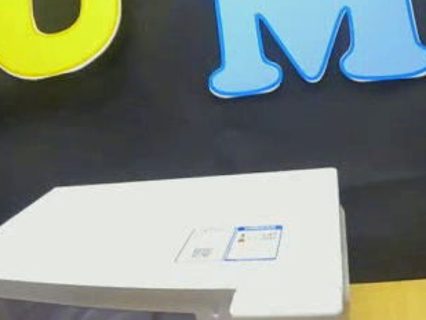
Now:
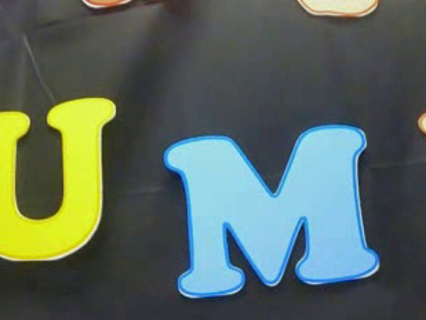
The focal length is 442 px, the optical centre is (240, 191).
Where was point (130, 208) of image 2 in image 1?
[152, 11]
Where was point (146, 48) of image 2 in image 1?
out of view
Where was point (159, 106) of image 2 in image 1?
out of view
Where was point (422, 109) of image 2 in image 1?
out of view
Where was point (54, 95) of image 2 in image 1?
out of view
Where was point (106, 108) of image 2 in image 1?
out of view
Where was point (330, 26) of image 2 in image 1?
out of view
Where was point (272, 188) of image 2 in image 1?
out of view
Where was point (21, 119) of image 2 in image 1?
out of view
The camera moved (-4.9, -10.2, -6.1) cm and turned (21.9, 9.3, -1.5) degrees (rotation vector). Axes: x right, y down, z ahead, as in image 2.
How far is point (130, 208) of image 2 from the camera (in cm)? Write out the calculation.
In image 1: (152, 11)
Lens distortion: too large to triangulate
Depth ≈ 72.5 cm
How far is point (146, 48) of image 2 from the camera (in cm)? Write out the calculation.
In image 1: out of view, so can't triangulate
Depth ≈ 73.4 cm
